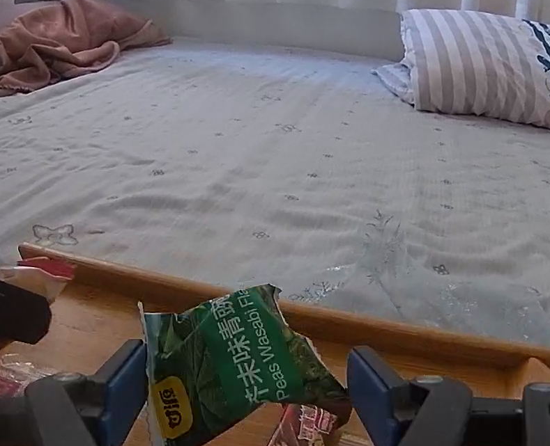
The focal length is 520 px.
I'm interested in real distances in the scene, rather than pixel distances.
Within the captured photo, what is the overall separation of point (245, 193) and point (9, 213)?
0.23 m

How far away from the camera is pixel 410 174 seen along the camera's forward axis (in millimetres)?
629

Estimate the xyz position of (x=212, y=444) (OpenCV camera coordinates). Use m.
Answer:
(-0.029, 0.107, 0.234)

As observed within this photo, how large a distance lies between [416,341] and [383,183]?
318mm

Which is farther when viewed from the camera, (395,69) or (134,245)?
(395,69)

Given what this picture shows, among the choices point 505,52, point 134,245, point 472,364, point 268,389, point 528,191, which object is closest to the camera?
point 268,389

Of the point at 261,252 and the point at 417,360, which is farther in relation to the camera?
the point at 261,252

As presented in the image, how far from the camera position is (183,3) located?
1523mm

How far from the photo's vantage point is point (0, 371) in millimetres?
249

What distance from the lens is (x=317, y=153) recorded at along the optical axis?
2.173ft

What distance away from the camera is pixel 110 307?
0.32 meters

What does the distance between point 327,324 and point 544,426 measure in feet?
0.78

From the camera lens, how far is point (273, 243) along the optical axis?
16.94 inches

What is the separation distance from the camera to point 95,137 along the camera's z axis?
0.66m

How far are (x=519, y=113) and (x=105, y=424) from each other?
1.03 meters

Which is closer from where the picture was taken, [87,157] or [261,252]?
[261,252]

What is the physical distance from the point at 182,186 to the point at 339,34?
3.650ft

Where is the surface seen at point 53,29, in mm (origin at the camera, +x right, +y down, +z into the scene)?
(-529, -470, 1112)

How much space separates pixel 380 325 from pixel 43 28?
1124mm

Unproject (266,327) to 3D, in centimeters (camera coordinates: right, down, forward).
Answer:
(-0.2, 2.9, 14.5)

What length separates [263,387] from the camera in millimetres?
135

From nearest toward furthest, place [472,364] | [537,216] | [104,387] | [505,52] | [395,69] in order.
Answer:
[104,387] → [472,364] → [537,216] → [505,52] → [395,69]

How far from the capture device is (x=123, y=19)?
4.347 ft
